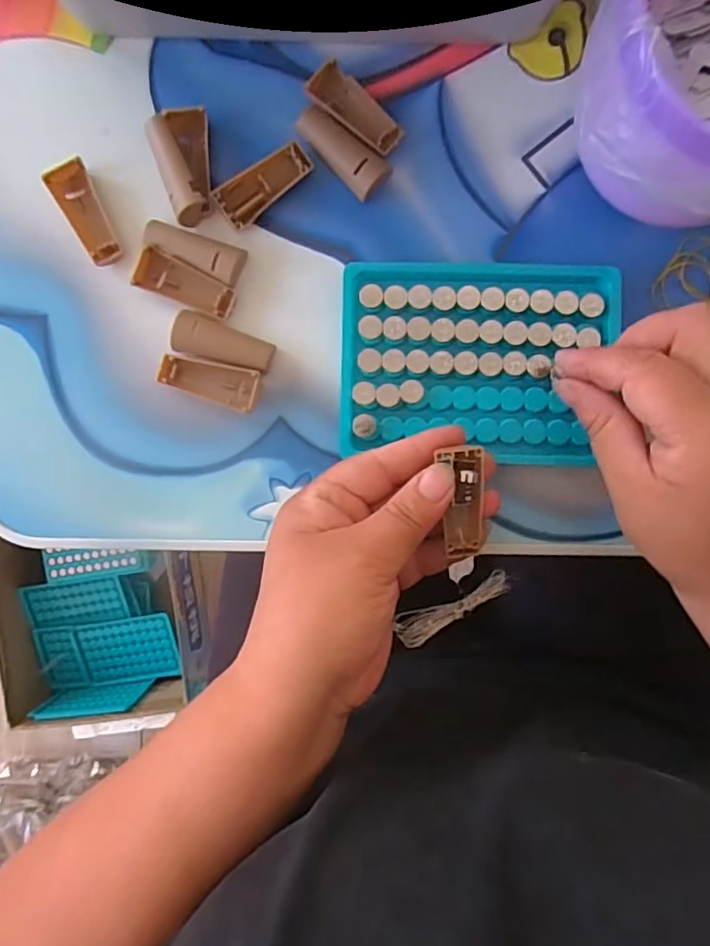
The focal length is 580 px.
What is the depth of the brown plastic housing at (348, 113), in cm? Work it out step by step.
Opposite edges: (314, 73), (397, 146)
Physical size ≈ 5.4 cm
Apparent size = √((397 - 314)² + (146 - 73)²) = 111 px
Distance from the camera = focal length × physical size / apparent size = 580 × 5.4 / 111 = 28.2 cm
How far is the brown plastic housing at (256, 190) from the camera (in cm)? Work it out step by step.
Opposite edges: (222, 215), (308, 157)
Physical size ≈ 5.1 cm
Apparent size = √((308 - 222)² + (215 - 157)²) = 104 px
Distance from the camera = focal length × physical size / apparent size = 580 × 5.1 / 104 = 28.4 cm
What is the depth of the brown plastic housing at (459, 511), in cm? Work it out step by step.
Opposite edges: (458, 446), (471, 558)
Physical size ≈ 5.0 cm
Apparent size = √((471 - 458)² + (558 - 446)²) = 113 px
Distance from the camera = focal length × physical size / apparent size = 580 × 5.0 / 113 = 25.7 cm
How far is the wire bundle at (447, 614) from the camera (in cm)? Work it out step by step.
Opposite edges: (396, 636), (509, 585)
Physical size ≈ 6.5 cm
Apparent size = √((509 - 396)² + (636 - 585)²) = 124 px
Distance from the camera = focal length × physical size / apparent size = 580 × 6.5 / 124 = 30.4 cm
